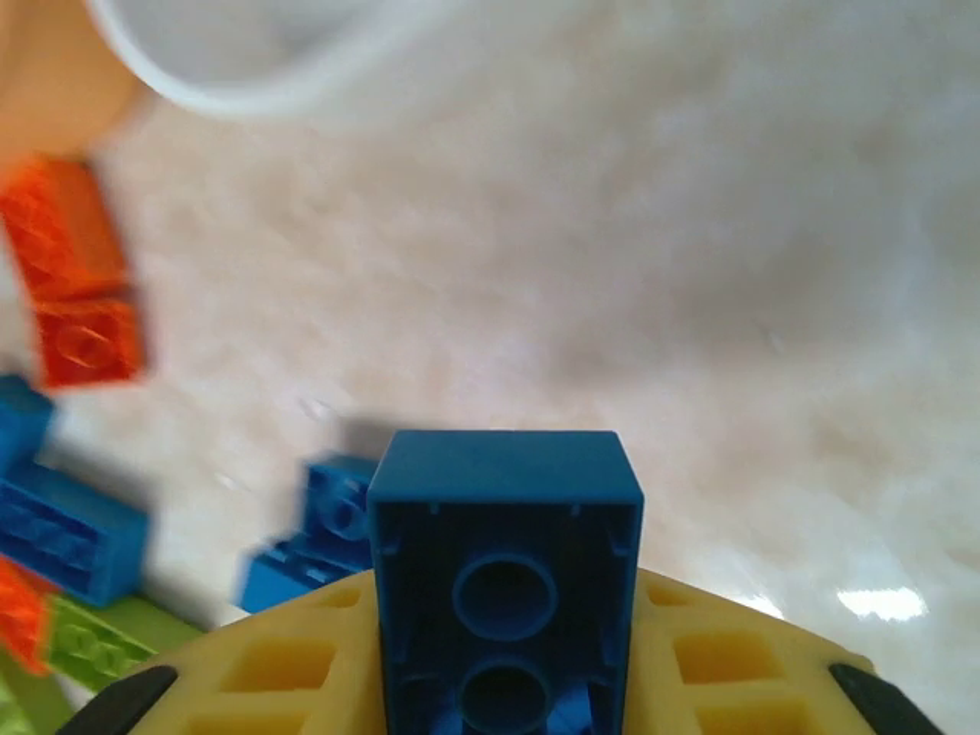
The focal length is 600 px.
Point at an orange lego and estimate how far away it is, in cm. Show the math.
Pixel: (89, 337)
Endpoints: (86, 301), (93, 383)
Size in the image = sqrt((93 - 86)^2 + (383 - 301)^2) = 82 px
True size: about 3.1 cm
Distance from the camera = focal length * true size / size in the image = 600 * 3.1 / 82 = 22.7 cm
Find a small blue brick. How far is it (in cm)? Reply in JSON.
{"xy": [25, 409], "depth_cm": 24.5}
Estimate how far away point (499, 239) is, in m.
0.19
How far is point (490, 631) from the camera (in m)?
0.07
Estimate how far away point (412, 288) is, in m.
0.20
